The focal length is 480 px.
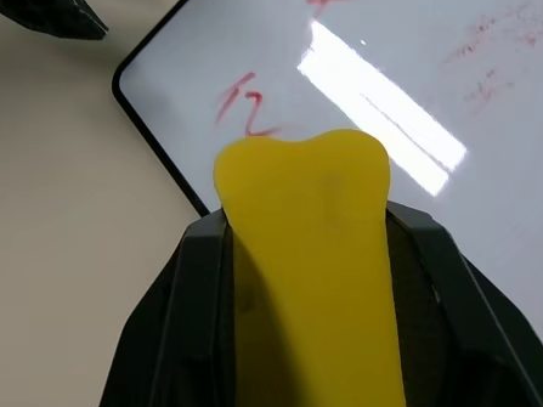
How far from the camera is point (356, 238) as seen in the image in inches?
3.55

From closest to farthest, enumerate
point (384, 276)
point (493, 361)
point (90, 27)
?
point (493, 361), point (384, 276), point (90, 27)

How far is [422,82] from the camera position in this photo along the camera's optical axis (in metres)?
0.17

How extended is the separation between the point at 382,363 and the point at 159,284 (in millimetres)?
40

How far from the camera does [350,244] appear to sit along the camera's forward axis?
0.09 m

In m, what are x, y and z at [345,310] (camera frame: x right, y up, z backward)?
(0.013, -0.019, -0.085)

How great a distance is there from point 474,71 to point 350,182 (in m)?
0.10

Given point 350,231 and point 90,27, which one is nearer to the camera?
point 350,231

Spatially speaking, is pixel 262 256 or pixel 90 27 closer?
pixel 262 256

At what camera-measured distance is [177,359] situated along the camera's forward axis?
0.201 ft

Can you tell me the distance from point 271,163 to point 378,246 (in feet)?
0.09

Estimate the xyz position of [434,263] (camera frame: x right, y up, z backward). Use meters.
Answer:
(0.025, -0.009, -0.074)

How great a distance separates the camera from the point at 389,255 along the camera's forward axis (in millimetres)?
89

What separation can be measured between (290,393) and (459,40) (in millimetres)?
144

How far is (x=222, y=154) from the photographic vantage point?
0.10m

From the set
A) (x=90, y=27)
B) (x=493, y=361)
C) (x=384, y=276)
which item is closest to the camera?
(x=493, y=361)

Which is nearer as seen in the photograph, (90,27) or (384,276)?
(384,276)

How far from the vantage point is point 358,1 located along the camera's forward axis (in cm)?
18.5

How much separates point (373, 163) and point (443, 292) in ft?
0.12

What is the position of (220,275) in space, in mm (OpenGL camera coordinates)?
(-8, -11, -75)

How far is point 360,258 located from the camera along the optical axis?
0.09 m

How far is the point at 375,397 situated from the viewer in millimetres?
81
